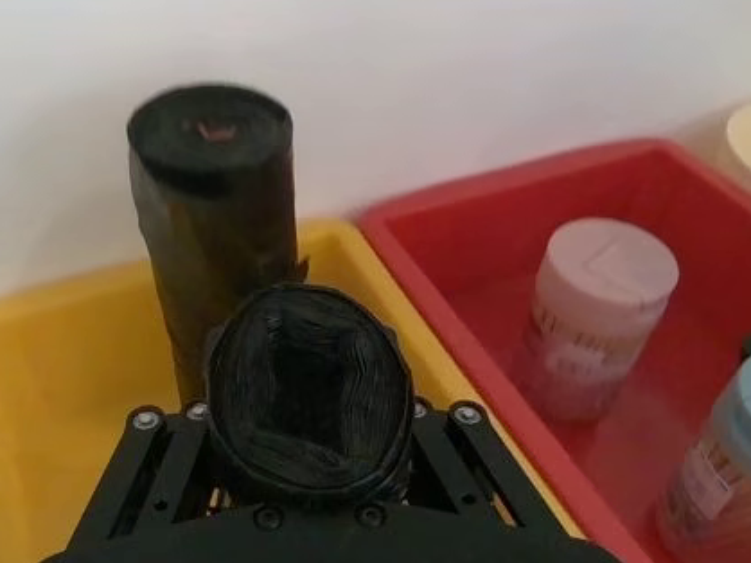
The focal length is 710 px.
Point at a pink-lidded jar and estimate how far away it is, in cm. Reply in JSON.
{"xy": [608, 276], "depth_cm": 27.8}
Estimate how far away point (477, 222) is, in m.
0.35
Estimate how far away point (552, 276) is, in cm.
28.6
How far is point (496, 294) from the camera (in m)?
0.38
